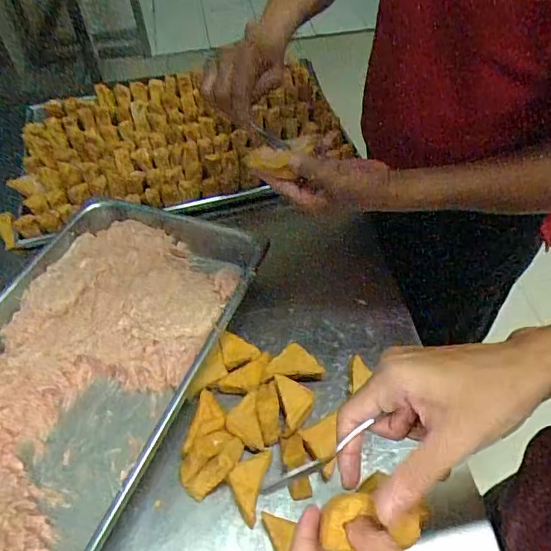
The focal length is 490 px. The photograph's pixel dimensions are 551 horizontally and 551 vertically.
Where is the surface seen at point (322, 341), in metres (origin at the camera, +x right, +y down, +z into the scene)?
(0.068, 0.096, 0.713)

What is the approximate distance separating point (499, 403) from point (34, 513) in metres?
0.518

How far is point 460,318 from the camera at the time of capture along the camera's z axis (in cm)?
89.3

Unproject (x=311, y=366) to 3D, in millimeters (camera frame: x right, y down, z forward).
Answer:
(48, 122, 661)

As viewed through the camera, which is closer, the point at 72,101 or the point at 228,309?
the point at 228,309

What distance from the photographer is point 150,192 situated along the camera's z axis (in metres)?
0.876

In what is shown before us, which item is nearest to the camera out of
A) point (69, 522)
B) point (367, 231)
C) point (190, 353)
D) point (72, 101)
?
point (69, 522)

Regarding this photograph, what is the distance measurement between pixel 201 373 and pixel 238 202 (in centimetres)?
37.6

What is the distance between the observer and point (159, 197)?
0.879m

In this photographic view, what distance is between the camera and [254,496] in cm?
55.1

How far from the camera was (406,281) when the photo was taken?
836mm

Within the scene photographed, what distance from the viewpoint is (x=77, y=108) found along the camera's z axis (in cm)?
106.5

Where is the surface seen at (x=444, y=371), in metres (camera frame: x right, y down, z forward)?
(0.112, 0.064, 0.329)

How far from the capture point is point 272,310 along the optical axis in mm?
741

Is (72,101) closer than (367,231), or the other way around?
(367,231)

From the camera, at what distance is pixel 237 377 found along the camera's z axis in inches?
25.59

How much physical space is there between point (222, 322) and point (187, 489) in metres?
0.211

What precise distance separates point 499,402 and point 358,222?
474mm

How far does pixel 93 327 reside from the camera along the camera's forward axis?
698mm

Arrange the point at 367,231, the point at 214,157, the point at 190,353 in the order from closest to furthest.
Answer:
1. the point at 190,353
2. the point at 367,231
3. the point at 214,157

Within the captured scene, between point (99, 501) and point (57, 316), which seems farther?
point (57, 316)

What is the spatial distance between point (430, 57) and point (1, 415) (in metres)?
0.700

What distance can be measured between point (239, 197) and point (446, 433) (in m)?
0.669
